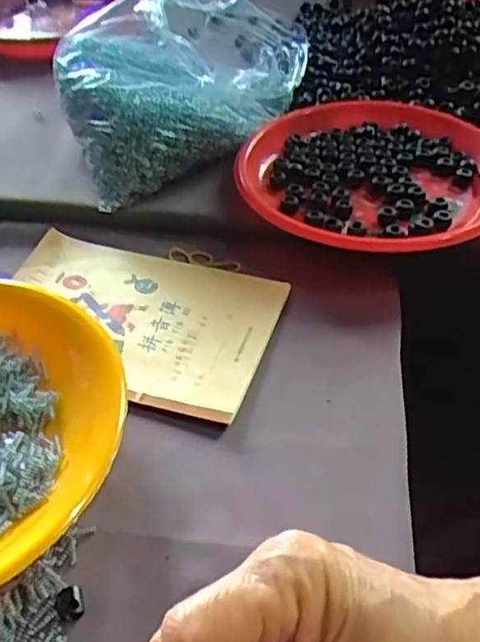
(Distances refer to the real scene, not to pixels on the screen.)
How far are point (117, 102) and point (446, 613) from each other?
1.610 feet

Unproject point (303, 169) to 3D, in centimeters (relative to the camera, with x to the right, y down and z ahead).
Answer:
(5.7, -13.5, 58.9)

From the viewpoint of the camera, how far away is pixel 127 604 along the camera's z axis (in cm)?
32.8

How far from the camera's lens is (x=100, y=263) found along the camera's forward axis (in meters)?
0.53

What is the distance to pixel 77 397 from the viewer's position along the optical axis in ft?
1.33

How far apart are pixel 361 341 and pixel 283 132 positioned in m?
0.25

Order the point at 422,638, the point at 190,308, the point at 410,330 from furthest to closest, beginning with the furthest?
the point at 410,330 > the point at 190,308 > the point at 422,638

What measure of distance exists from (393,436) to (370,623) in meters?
0.23

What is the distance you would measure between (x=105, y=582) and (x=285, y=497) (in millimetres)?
110

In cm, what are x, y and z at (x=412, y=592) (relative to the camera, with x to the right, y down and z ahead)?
(5.2, 8.2, 19.8)

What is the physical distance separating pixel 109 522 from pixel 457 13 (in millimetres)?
647

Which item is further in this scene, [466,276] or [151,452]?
[466,276]

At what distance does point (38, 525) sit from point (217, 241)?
0.917ft

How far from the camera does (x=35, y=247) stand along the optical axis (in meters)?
0.54

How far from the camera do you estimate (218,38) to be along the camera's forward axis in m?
0.75

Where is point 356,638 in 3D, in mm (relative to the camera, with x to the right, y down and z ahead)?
(33, 90, 185)

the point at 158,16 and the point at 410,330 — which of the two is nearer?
the point at 158,16

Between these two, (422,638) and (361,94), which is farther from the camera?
(361,94)

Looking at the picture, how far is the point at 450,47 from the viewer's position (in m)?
0.70

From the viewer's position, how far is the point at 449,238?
1.606ft

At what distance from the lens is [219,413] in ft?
1.36

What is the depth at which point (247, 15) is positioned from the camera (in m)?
0.69

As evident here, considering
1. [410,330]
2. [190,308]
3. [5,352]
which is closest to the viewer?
[5,352]
